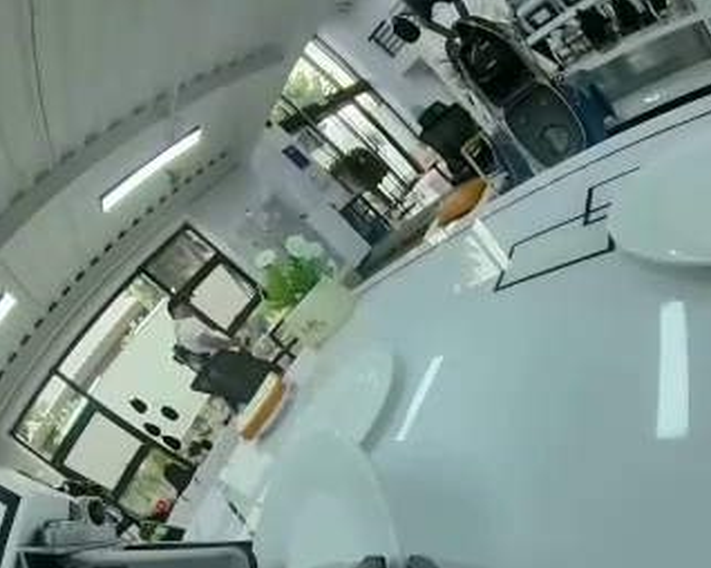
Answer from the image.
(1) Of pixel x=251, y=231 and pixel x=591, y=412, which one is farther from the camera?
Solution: Pixel x=251, y=231
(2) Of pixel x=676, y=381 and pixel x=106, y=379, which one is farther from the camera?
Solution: Pixel x=106, y=379
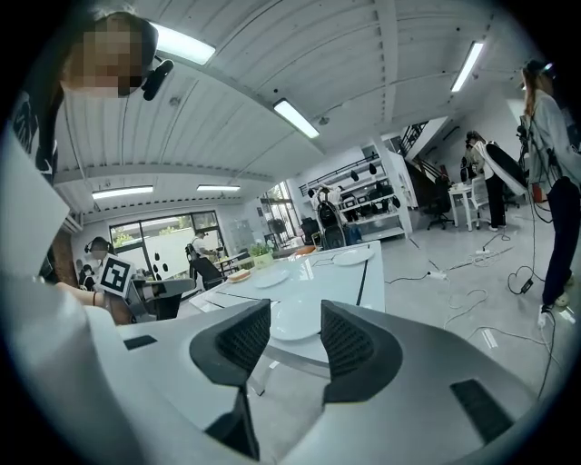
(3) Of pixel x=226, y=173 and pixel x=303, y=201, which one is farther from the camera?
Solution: Pixel x=303, y=201
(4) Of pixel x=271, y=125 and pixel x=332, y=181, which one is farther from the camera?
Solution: Pixel x=332, y=181
